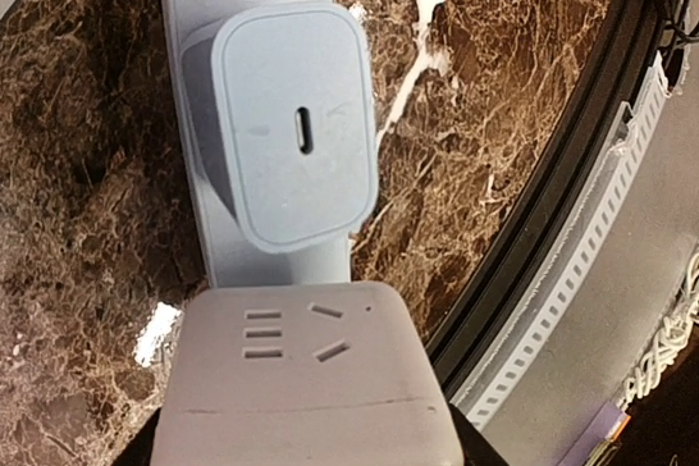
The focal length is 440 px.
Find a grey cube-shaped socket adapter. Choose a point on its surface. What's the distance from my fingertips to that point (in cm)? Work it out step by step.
Where the fingertips would meet: at (312, 432), depth ≈ 9.2 cm
Grey cube-shaped socket adapter: at (277, 76), depth ≈ 6.8 cm
Forward = object depth - fingertip depth = 6.8 - 9.2 = -2.4 cm
Right of the fingertips ≈ -0.6 cm
Down from the fingertips ≈ -7.4 cm
Total distance = sqrt(forward^2 + right^2 + down^2) = sqrt((-2.4)^2 + (-0.6)^2 + (-7.4)^2) = 7.8 cm
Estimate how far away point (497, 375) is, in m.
0.260
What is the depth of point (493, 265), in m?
0.221
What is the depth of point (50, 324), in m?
0.131
